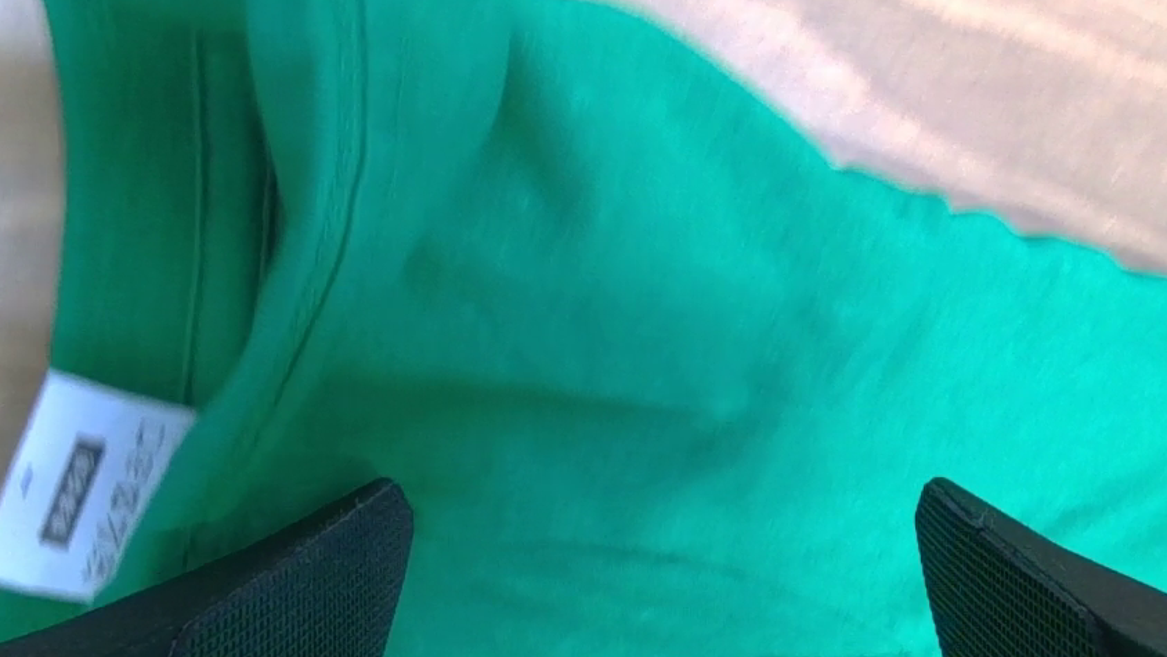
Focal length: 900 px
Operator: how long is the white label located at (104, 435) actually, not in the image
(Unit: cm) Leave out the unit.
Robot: 3.2
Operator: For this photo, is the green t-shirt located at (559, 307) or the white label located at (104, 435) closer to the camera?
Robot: white label
